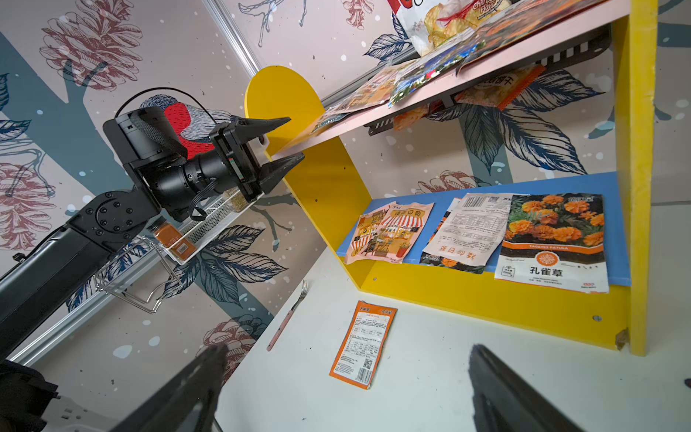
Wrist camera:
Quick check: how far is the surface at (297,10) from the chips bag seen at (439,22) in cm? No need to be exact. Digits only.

42

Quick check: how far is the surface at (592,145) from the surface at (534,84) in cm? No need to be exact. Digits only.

17

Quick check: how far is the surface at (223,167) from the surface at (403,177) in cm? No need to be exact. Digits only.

60

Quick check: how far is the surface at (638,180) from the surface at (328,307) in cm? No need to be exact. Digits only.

63

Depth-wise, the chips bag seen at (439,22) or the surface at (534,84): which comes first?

chips bag seen at (439,22)

